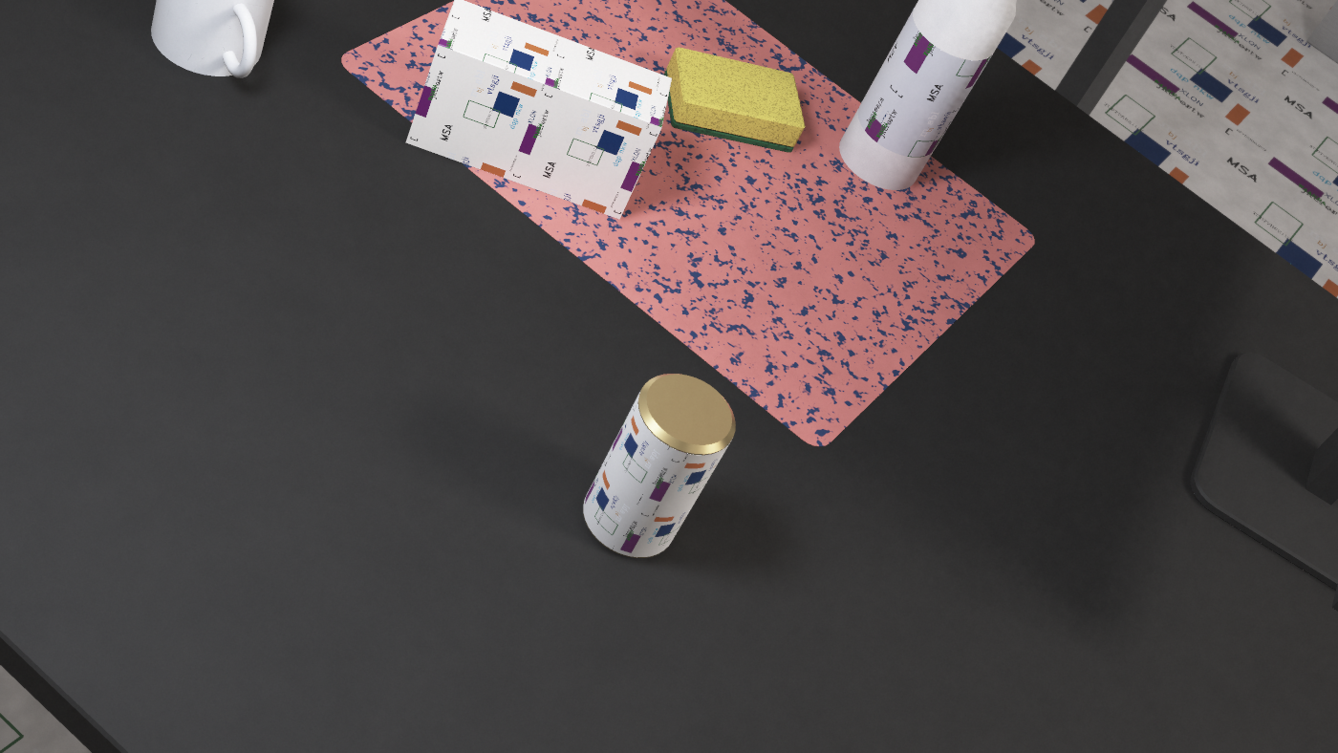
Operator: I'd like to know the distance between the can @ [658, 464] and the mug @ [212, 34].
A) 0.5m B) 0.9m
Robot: A
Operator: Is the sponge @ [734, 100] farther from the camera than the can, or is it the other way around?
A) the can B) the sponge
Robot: B
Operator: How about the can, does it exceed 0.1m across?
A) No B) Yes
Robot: A
